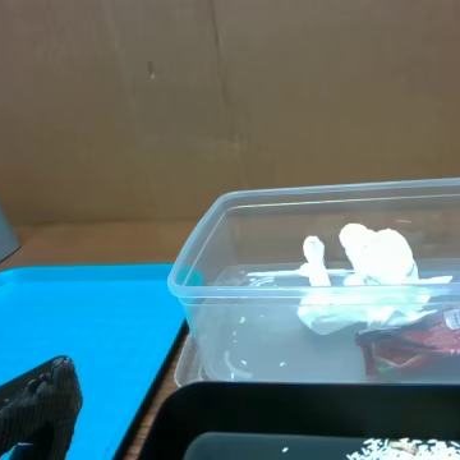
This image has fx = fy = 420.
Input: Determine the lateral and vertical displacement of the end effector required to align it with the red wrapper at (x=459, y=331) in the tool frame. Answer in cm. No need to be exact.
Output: right 12 centimetres, then down 11 centimetres
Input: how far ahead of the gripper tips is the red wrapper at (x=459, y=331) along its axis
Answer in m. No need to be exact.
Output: 0.15 metres
